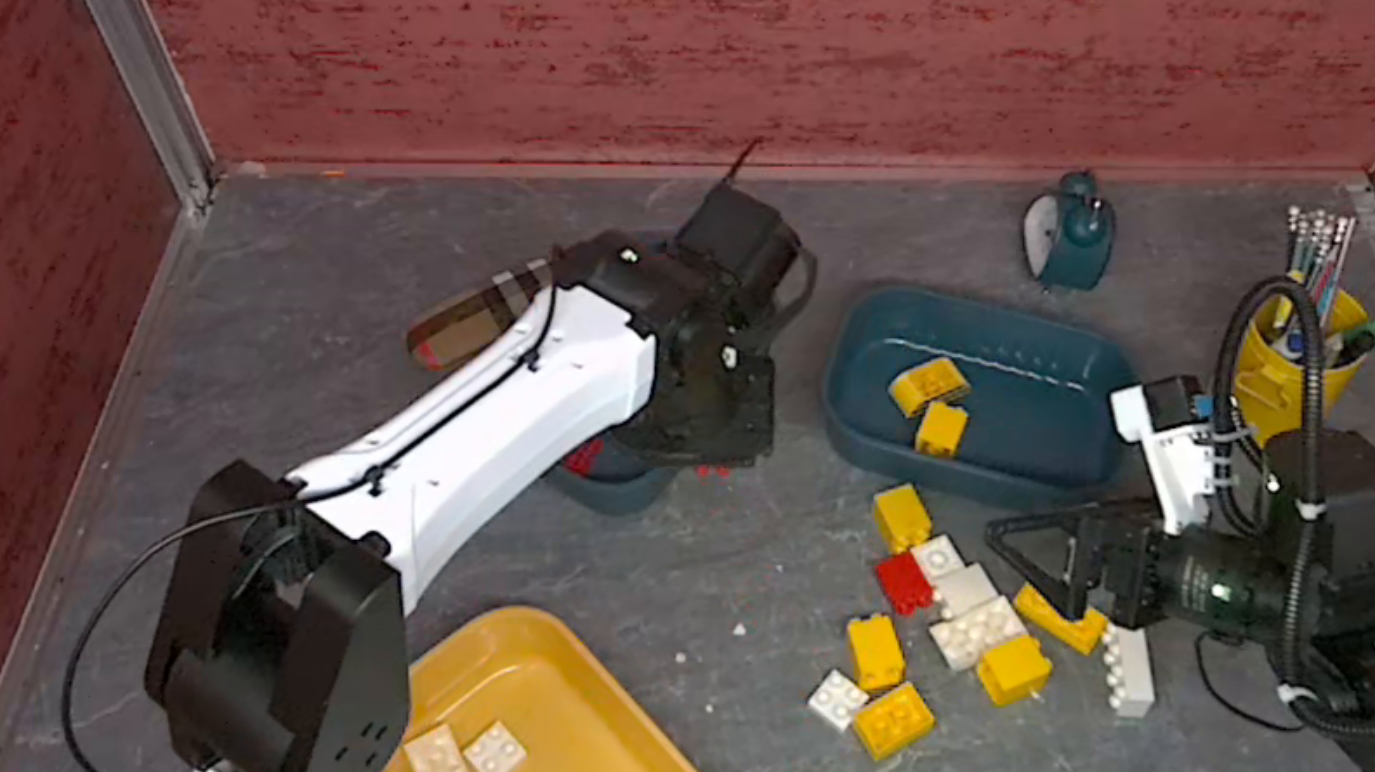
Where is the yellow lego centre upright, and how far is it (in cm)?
(875, 651), 90.7 cm
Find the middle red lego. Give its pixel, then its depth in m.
(901, 578), 0.964 m
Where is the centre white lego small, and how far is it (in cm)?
(837, 698), 89.7 cm
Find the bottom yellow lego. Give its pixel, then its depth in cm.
(891, 724), 88.8 cm
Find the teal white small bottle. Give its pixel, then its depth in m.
(1068, 233), 1.103 m
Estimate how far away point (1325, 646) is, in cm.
63.4
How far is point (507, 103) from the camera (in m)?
1.22
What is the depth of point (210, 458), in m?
1.04
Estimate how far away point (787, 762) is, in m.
0.88
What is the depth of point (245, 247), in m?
1.19
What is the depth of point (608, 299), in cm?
62.2
